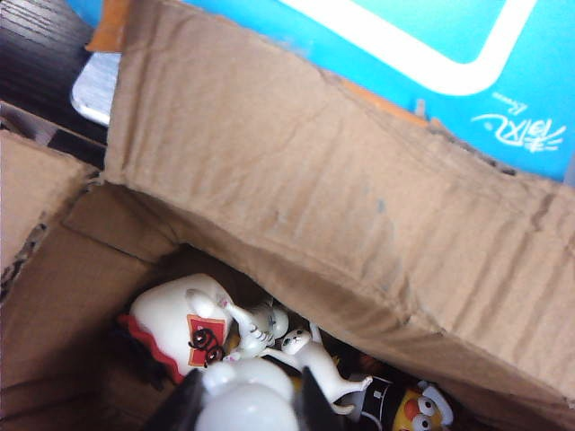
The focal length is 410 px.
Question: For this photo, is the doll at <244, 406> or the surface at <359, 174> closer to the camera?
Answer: doll at <244, 406>

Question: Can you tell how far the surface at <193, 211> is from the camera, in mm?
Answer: 130

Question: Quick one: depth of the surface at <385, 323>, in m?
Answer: 0.144

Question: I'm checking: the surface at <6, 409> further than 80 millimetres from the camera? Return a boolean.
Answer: True

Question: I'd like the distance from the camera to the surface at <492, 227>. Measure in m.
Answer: 0.119

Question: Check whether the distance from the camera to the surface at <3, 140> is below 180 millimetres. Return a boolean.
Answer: True

